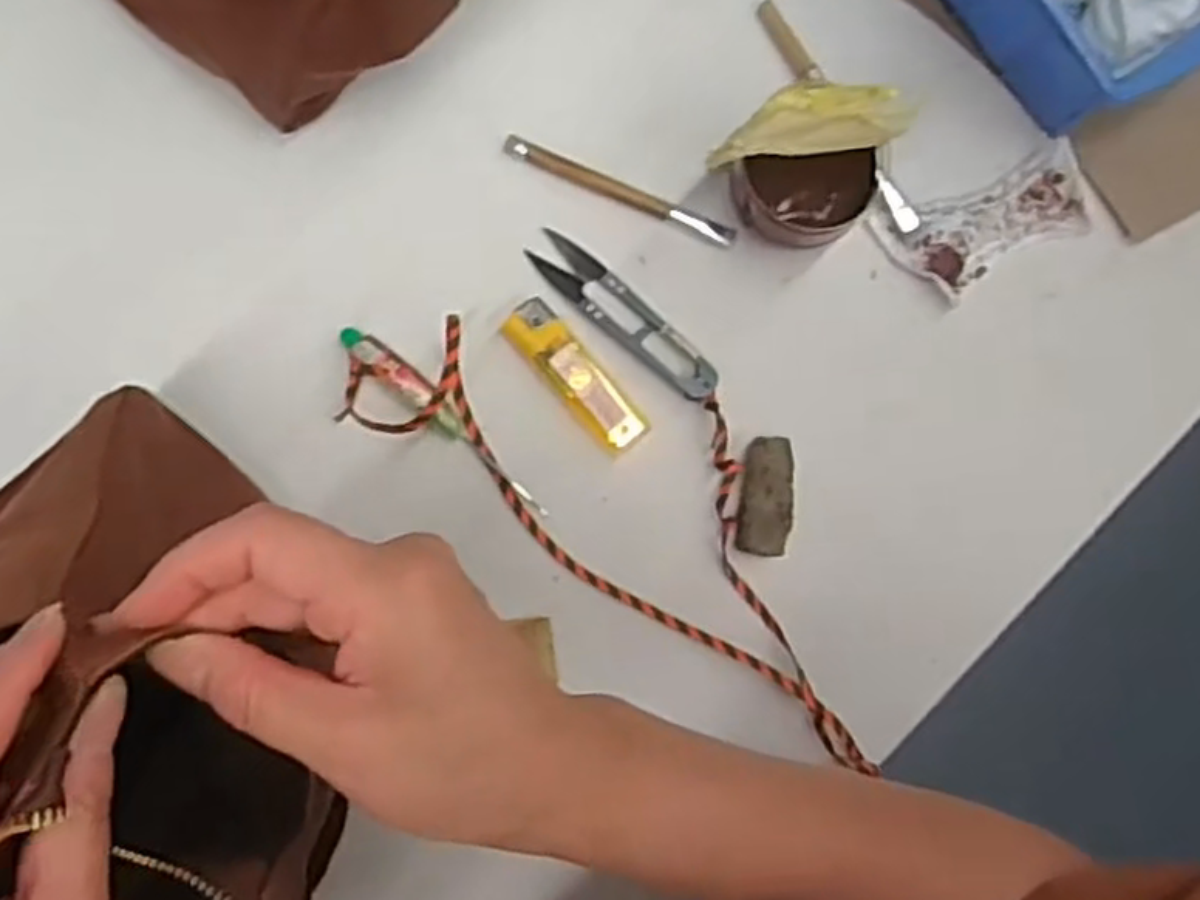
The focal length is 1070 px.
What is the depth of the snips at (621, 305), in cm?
47.6
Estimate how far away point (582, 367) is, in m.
0.467
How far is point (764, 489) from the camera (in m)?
0.470
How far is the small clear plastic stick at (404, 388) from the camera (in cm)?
46.8
